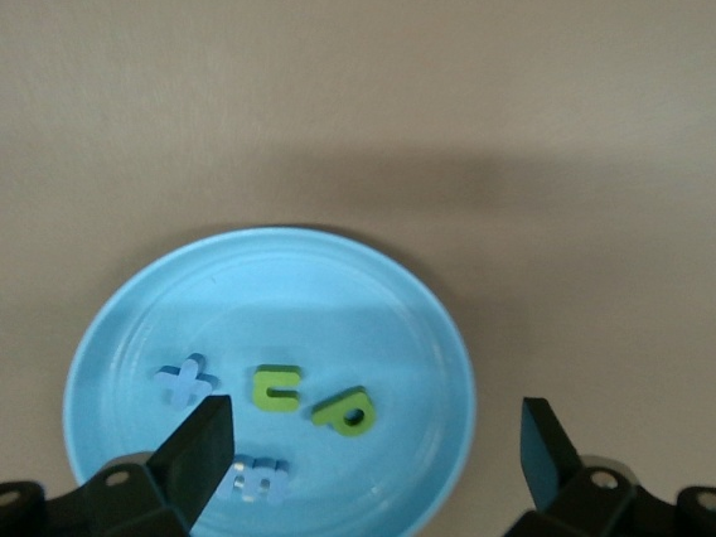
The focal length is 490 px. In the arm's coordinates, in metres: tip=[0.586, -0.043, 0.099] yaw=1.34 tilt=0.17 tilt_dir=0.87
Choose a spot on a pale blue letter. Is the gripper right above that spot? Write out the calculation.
Pale blue letter: at (259, 480)
Where the gripper would land: (358, 324)
Error right in the image ≈ -0.057 m
Error up in the image ≈ -0.085 m
Image right, in the arm's axes = (cos(yaw), sin(yaw)) = (cos(1.34), sin(1.34)) = (0.229, 0.973)
Image up, in the arm's axes = (-sin(yaw), cos(yaw)) = (-0.973, 0.229)
Move = error right · image right + error up · image up = -0.057 · (0.229, 0.973) + (-0.085) · (-0.973, 0.229) = (0.070, -0.075) m
Goal = tip + move = (0.586, -0.043) + (0.070, -0.075) = (0.656, -0.118) m
Distance to move = √(0.070² + (-0.075)²) = 0.103 m
Lined up (within 0.02 m)? 0.103 ≥ 0.02, so no
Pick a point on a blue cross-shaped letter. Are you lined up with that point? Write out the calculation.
Blue cross-shaped letter: at (184, 381)
Where the gripper would land: (358, 324)
Error right in the image ≈ -0.090 m
Error up in the image ≈ -0.023 m
Image right, in the arm's axes = (cos(yaw), sin(yaw)) = (cos(1.34), sin(1.34)) = (0.229, 0.973)
Image up, in the arm's axes = (-sin(yaw), cos(yaw)) = (-0.973, 0.229)
Move = error right · image right + error up · image up = -0.090 · (0.229, 0.973) + (-0.023) · (-0.973, 0.229) = (0.002, -0.093) m
Goal = tip + move = (0.586, -0.043) + (0.002, -0.093) = (0.588, -0.136) m
Distance to move = √(0.002² + (-0.093)²) = 0.093 m
Lined up (within 0.02 m)? 0.093 ≥ 0.02, so no
